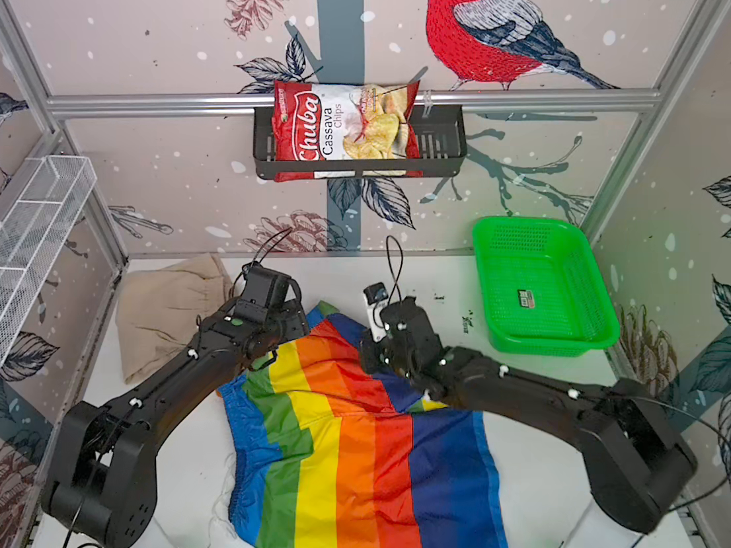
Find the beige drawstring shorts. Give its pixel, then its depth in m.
(172, 296), 1.113 m
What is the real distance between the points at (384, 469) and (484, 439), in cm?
20.7
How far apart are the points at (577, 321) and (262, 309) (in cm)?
78.2
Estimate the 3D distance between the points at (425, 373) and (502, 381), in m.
0.119
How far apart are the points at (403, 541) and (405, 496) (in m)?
0.073
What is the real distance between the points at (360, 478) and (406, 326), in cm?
34.0
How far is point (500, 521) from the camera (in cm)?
81.4
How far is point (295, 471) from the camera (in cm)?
85.4
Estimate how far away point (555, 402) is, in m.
0.529
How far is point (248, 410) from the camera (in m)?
0.921
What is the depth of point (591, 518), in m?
0.559
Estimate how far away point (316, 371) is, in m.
0.967
